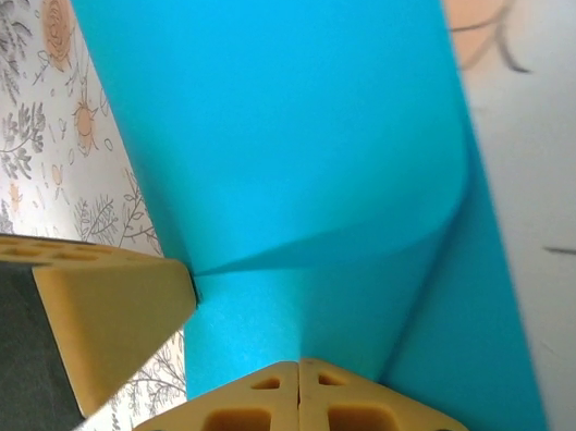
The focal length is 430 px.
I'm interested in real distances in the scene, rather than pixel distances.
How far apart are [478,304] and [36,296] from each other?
0.09m

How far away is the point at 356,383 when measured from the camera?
0.08 metres

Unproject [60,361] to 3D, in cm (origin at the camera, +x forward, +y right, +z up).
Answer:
(9.2, -4.9, -3.2)

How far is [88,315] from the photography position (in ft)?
0.31

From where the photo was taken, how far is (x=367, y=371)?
8.1cm

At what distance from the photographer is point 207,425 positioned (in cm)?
6.8

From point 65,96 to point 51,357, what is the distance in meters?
0.11

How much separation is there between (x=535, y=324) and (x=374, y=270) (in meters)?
0.03

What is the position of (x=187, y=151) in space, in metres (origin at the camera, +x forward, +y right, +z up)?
(0.110, -0.025, 0.016)

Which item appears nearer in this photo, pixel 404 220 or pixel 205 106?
pixel 404 220

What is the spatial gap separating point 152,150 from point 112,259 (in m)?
0.03

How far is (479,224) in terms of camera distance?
0.196 ft

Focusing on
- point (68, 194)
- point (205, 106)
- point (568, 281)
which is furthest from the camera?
point (68, 194)

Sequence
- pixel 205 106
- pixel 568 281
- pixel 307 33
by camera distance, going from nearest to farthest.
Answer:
pixel 568 281
pixel 307 33
pixel 205 106

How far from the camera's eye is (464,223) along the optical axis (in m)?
0.06

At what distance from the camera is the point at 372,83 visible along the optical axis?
0.07 m

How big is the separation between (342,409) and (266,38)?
0.07 meters

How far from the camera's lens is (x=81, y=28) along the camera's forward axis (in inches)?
5.68

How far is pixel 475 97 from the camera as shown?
58 mm

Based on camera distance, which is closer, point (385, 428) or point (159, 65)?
point (385, 428)

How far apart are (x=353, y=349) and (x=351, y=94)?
47mm

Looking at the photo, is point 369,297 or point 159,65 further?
point 159,65

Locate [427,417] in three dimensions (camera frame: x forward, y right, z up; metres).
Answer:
(0.066, 0.022, -0.032)
